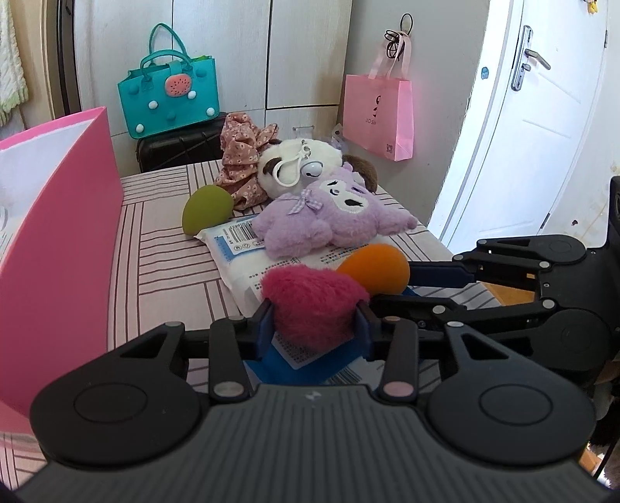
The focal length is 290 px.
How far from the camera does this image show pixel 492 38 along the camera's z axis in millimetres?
498

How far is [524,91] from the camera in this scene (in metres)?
0.627

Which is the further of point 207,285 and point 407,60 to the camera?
point 407,60

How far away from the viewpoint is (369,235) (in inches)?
8.33

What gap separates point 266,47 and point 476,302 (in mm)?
1057

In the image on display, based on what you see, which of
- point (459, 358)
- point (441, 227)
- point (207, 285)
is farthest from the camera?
point (441, 227)

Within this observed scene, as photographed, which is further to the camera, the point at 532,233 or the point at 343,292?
the point at 532,233

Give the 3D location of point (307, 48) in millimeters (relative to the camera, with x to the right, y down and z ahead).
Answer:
(-21, -741, 953)

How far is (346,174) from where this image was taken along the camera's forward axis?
0.855 feet

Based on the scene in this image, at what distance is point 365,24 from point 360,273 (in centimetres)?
114.5

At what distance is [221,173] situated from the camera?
27.5cm

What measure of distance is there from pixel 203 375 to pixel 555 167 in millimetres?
1450

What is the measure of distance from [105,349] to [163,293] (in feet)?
0.215

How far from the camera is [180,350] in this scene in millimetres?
80

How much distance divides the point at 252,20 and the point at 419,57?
1.916 feet

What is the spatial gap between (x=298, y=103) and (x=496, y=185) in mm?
833

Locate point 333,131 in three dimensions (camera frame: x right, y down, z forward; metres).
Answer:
(0.092, -0.470, 1.212)

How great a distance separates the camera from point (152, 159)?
74.0cm

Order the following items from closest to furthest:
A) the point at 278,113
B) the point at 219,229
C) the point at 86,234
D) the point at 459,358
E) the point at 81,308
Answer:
the point at 459,358
the point at 81,308
the point at 86,234
the point at 219,229
the point at 278,113

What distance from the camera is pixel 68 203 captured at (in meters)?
0.131

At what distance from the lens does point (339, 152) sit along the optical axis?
289 millimetres

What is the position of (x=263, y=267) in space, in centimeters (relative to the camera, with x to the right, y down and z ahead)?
(-3.5, 2.1, 20.5)

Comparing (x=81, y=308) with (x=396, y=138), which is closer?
(x=81, y=308)
